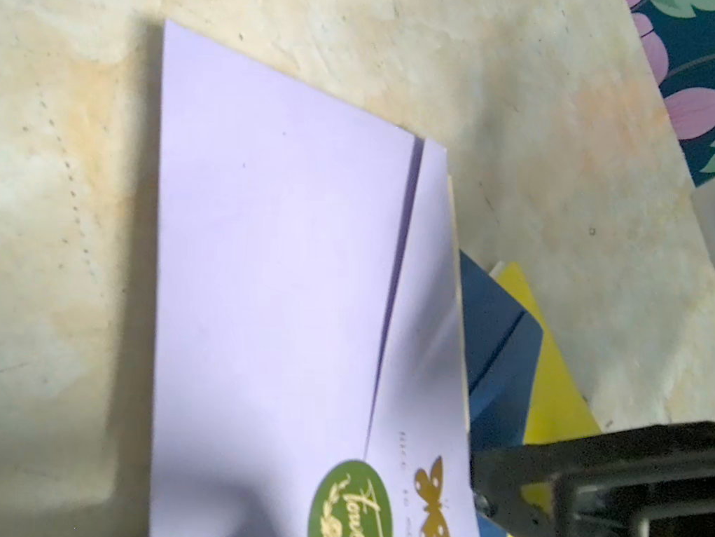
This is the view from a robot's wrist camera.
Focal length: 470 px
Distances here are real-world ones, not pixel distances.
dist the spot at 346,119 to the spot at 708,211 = 9.7 cm
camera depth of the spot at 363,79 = 15.8 cm
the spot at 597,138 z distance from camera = 28.1 cm
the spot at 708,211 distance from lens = 15.2 cm
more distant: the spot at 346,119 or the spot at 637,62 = the spot at 637,62
